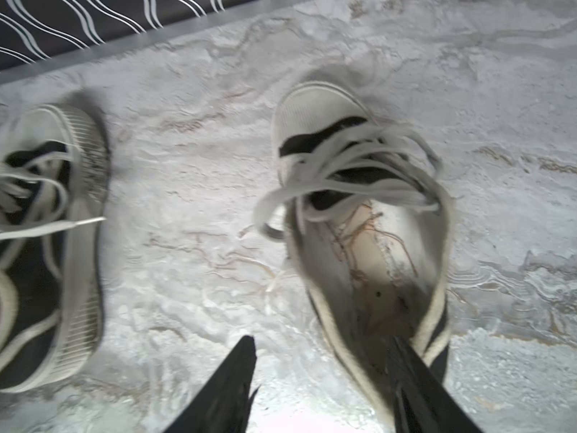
- gripper-frame in-plane end effector move to the shoe at (48,182): Left: 270 mm, then up: 6 mm
- end effector approach offset of the shoe at (48,182): 158 mm
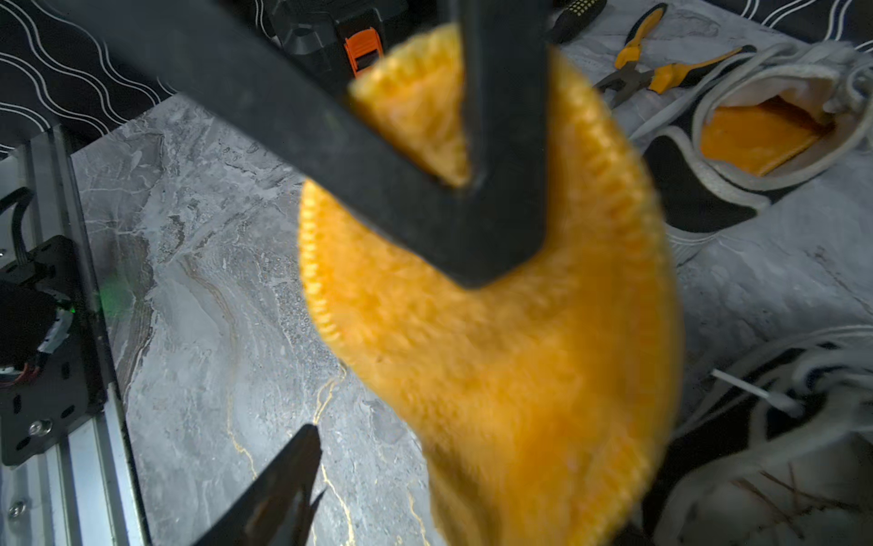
- gripper-frame in-plane end effector move to the shoe at (774,116): Right: 270 mm, then up: 79 mm
- end effector approach offset of the insole at (753,137): 192 mm
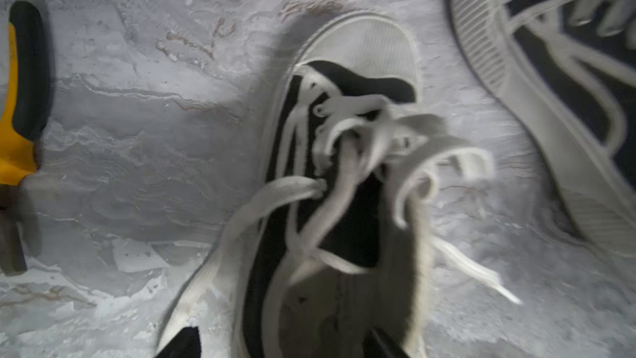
- gripper-frame in-plane end effector move to the shoe at (550,53): Right: 165 mm, then up: 99 mm
- end effector approach offset of the shoe at (550,53): 111 mm
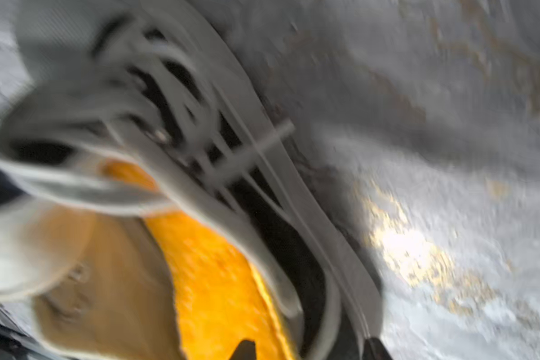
- end effector approach offset of the fuzzy orange insole at (219,306): 31 mm
